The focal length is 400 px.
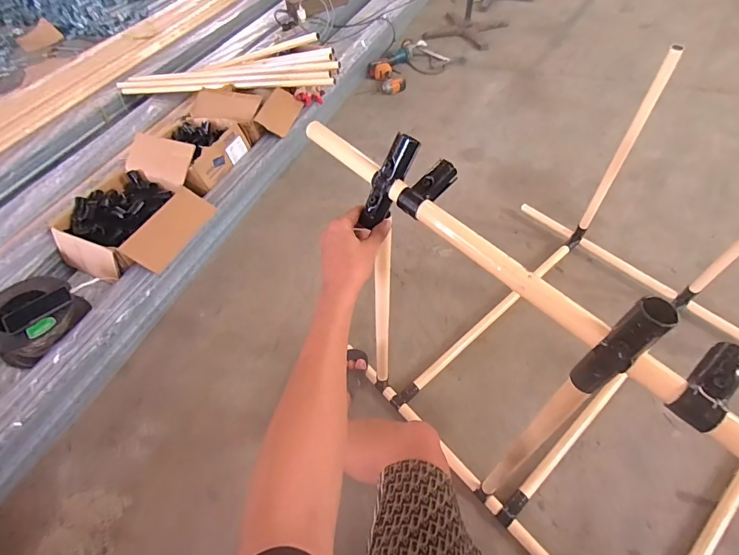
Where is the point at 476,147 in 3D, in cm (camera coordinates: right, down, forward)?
(47.7, -57.8, 177.7)

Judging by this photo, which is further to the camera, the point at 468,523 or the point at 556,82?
the point at 556,82

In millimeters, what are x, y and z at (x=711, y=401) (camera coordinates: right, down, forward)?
(295, 107, 344)

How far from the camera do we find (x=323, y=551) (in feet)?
1.020

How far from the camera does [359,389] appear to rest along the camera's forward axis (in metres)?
1.054

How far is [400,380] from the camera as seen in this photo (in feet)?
3.643

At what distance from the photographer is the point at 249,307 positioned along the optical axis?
1.276 metres

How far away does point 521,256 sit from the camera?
1.338m

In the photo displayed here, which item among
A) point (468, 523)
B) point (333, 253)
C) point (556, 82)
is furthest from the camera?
point (556, 82)

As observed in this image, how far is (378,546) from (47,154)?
2.177 m

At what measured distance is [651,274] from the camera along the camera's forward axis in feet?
4.200

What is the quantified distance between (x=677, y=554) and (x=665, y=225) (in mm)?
1053

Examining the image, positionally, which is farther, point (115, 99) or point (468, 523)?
point (115, 99)

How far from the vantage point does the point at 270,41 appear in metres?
2.166

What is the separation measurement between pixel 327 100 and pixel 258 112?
410 millimetres

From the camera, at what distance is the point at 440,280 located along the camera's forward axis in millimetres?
1296

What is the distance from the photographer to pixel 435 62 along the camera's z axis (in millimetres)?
2199

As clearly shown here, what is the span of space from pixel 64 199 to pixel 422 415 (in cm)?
153.8

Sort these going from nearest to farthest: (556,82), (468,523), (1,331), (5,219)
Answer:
(468,523), (1,331), (5,219), (556,82)

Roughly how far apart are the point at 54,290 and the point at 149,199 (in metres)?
0.418

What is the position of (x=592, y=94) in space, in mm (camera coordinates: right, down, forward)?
(1020, -839, 1829)

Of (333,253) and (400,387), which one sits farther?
(400,387)

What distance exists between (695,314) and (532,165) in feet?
2.623
